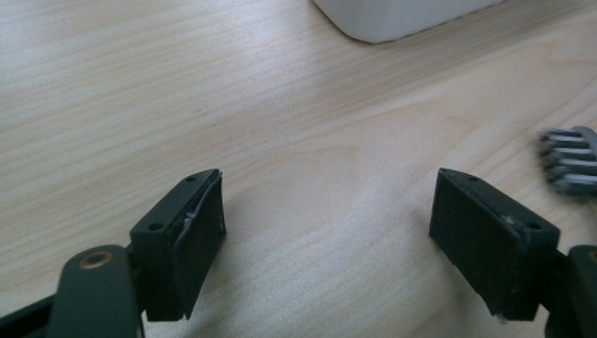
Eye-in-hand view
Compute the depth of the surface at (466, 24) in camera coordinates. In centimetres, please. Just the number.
16.1
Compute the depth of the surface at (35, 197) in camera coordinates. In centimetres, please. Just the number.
11.0
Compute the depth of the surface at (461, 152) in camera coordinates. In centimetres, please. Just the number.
12.2
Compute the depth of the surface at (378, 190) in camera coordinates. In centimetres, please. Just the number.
11.3
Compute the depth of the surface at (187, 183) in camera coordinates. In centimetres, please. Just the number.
8.1
